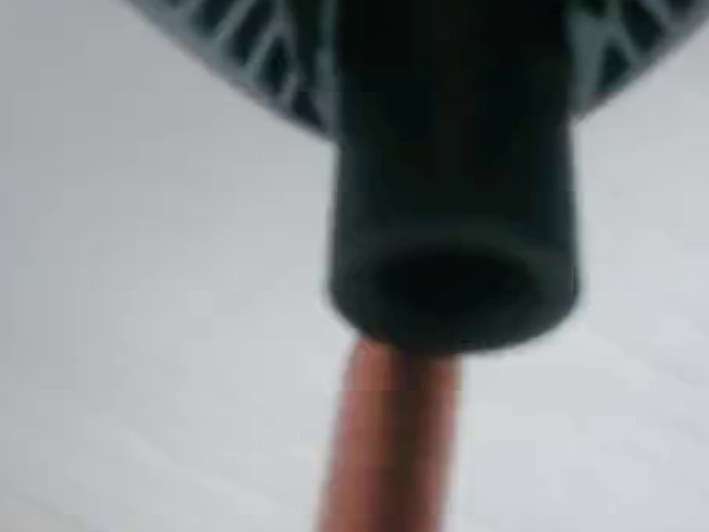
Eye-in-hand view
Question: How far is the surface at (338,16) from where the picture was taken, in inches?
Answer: 3.5 in

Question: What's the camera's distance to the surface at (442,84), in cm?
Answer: 7.7 cm

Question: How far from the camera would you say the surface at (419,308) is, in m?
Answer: 0.083 m

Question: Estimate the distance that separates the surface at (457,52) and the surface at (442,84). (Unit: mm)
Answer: 5 mm

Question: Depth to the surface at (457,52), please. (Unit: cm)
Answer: 7.8 cm

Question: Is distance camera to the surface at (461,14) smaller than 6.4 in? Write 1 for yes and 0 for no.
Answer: 1

